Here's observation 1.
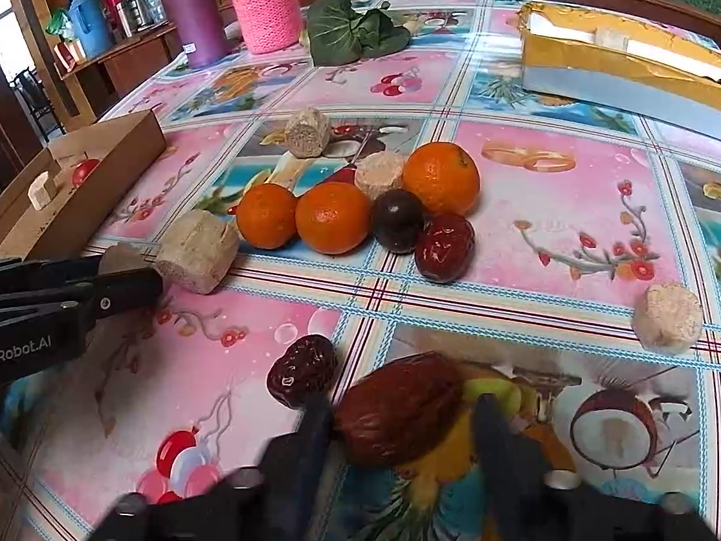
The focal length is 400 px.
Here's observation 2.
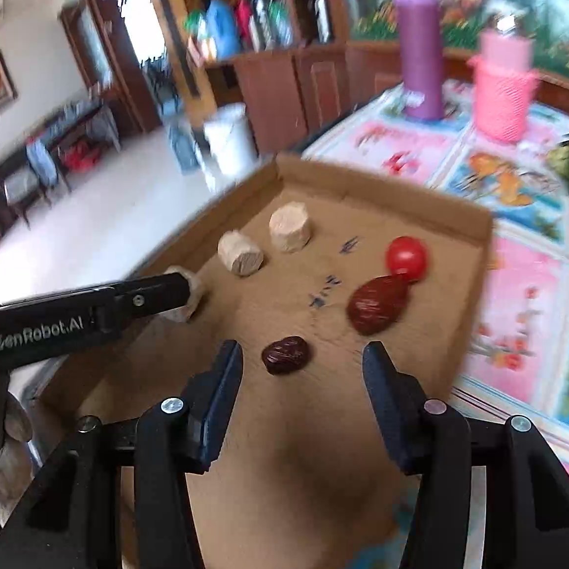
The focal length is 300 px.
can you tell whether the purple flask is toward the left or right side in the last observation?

Right.

